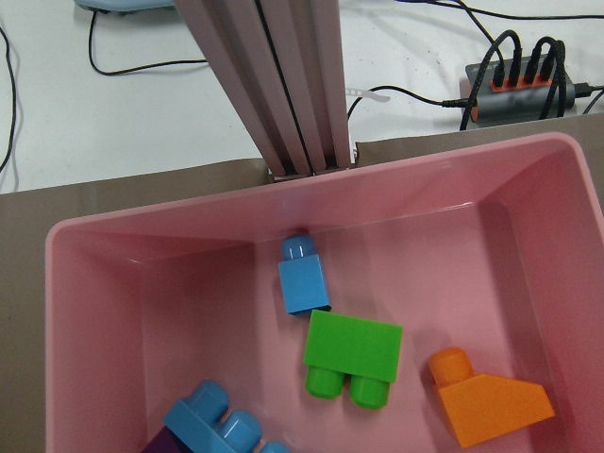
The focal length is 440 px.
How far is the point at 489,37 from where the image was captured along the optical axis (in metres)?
0.484

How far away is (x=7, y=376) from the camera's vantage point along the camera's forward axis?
1.192ft

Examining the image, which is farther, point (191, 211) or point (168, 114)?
point (168, 114)

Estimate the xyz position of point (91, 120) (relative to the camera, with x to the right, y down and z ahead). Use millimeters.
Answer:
(-263, -130, 540)

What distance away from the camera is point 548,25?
0.487 m

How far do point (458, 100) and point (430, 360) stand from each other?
0.277 metres

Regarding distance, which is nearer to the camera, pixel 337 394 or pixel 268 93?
pixel 268 93

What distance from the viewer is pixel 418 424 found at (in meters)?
0.311

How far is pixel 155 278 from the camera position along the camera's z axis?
365mm

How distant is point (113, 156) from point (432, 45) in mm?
397

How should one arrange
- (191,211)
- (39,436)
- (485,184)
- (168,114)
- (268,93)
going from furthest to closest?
(168,114) → (39,436) → (485,184) → (191,211) → (268,93)

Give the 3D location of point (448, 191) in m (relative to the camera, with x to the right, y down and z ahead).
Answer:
(0.102, -0.024, 0.306)

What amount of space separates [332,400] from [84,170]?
1.309ft

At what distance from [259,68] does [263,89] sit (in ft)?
0.058

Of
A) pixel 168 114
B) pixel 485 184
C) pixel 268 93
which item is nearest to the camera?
pixel 268 93

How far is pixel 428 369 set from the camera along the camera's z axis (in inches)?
12.56

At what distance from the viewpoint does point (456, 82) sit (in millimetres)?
485

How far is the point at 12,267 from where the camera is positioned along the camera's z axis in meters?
0.387

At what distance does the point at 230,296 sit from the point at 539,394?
227mm

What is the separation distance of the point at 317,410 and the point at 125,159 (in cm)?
36.7

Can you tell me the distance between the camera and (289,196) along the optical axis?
10.84 inches

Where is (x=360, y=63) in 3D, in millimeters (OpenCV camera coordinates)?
(66, -188, 508)

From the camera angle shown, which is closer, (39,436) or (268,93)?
(268,93)
